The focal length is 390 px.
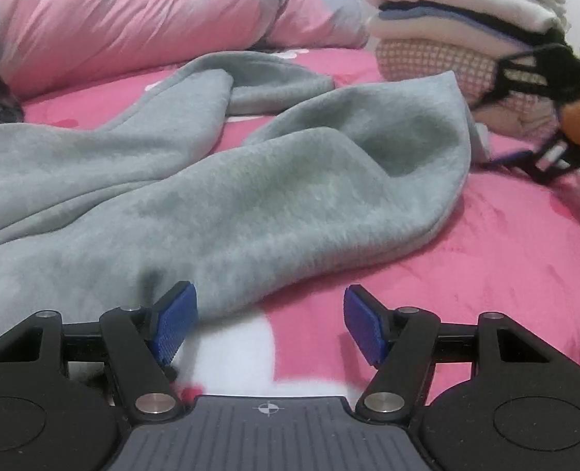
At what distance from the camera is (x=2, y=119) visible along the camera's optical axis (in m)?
0.354

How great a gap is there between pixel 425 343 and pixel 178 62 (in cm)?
71.6

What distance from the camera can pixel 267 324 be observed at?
180 millimetres

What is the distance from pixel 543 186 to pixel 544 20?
0.226 metres

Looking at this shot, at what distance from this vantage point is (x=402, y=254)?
0.226m

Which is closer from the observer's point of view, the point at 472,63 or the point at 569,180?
the point at 569,180

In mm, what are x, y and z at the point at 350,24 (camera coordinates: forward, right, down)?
(965, 177, -588)

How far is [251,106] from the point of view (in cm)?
44.2

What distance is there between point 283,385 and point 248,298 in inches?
1.77

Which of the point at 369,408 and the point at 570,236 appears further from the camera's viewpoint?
the point at 570,236

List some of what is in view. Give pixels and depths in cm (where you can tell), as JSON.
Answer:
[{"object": "grey fleece garment", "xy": [216, 191]}, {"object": "pink bedspread", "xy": [516, 252], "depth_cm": 23.3}]

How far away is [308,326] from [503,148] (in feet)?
1.260

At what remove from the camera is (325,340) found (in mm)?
175

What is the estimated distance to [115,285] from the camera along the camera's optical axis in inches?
5.82

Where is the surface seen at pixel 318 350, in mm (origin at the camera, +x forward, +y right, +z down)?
(170, 13, 52)

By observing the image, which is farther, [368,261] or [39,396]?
[368,261]

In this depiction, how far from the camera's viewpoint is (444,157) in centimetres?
25.6

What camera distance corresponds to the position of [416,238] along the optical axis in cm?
22.5
